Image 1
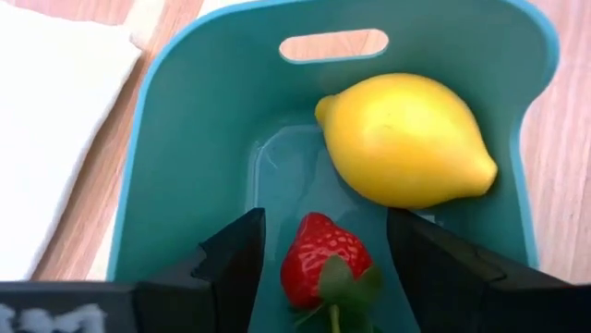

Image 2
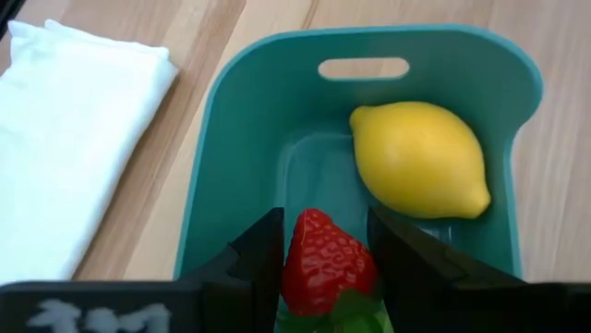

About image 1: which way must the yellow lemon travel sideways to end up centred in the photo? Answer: left
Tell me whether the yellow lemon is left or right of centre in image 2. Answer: right
